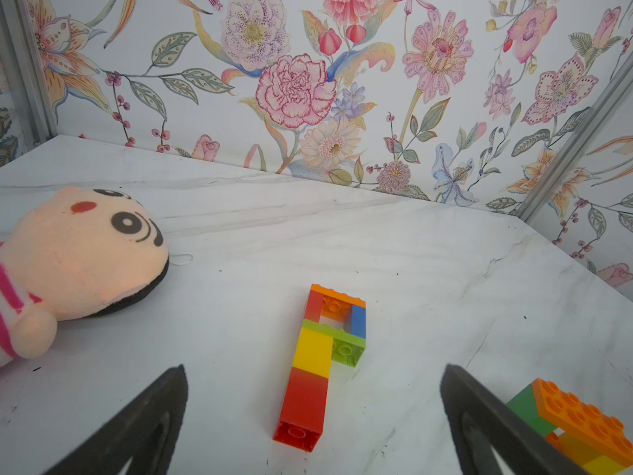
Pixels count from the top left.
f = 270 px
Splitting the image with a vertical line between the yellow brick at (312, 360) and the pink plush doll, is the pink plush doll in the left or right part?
Left
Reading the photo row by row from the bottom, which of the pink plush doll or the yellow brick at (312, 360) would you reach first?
The yellow brick
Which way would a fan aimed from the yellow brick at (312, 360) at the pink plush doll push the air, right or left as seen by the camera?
Left
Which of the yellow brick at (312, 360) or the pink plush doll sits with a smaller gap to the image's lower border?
The yellow brick
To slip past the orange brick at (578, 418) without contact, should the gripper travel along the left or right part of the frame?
Left
